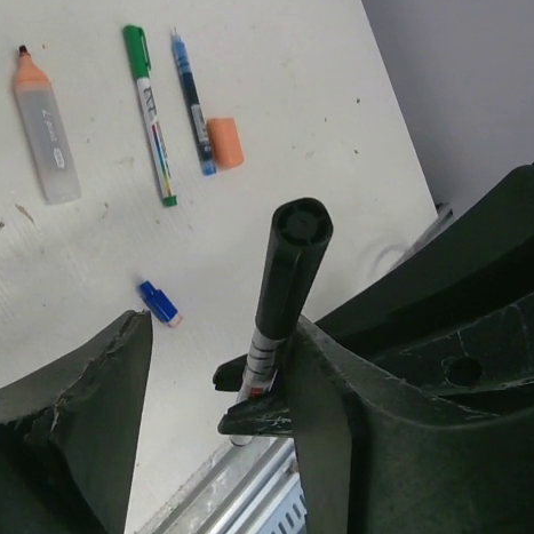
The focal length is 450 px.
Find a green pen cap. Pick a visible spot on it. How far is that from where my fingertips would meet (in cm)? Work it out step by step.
Where the fingertips would meet: pixel (215, 319), depth ≈ 14.9 cm
Green pen cap: pixel (135, 38), depth ≈ 33.8 cm
Ahead = object depth - fingertip depth = 33.8 - 14.9 = 18.9 cm
Right of the fingertips ≈ -6.1 cm
Down from the fingertips ≈ -19.0 cm
Straight-line distance = √(ahead² + right² + down²) = √(18.9² + (-6.1)² + (-19.0)²) = 27.5 cm
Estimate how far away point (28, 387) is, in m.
0.08
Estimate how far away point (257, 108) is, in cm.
42.2
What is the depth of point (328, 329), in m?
0.15
